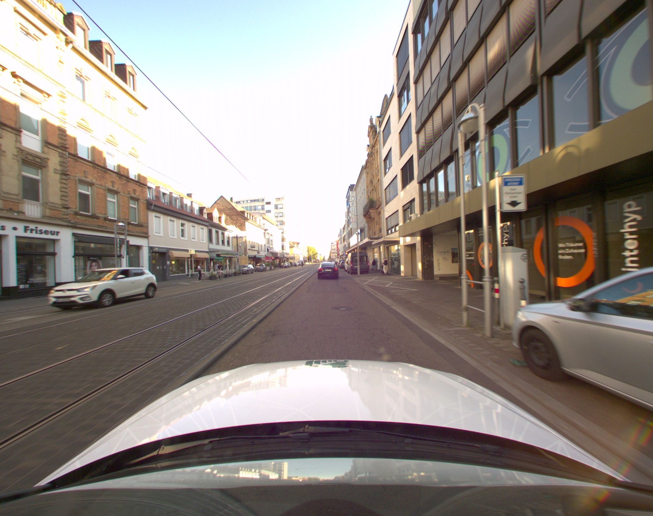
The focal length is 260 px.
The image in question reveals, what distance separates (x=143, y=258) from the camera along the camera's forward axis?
77.8 ft

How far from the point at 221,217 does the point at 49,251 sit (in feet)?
93.6

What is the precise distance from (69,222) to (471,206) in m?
22.9

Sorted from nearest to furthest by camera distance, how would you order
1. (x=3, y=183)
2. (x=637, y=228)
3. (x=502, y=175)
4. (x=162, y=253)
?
(x=502, y=175) < (x=637, y=228) < (x=3, y=183) < (x=162, y=253)

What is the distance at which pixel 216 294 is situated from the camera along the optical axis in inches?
500

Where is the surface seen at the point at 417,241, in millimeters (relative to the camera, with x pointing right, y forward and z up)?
(6573, 19204, 1164)

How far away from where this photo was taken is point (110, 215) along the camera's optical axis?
67.3 feet

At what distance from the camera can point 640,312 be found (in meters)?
2.29

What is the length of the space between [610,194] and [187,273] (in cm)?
3550

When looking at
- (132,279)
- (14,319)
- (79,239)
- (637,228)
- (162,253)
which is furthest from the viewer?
(162,253)

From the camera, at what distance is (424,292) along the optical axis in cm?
1149

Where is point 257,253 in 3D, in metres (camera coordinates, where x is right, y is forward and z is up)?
(-16.26, 61.91, 1.08)

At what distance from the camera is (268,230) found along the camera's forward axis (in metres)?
76.7

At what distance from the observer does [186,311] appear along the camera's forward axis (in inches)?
323

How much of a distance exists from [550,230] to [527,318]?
234 inches

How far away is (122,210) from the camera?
21.5 metres

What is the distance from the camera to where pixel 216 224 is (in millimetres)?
39966

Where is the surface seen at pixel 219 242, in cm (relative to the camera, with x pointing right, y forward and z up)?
(-1652, 4043, 228)

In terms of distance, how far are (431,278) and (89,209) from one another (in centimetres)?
2438

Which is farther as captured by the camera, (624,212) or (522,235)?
(522,235)

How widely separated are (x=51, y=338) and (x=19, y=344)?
0.46m

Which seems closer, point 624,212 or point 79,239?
point 624,212
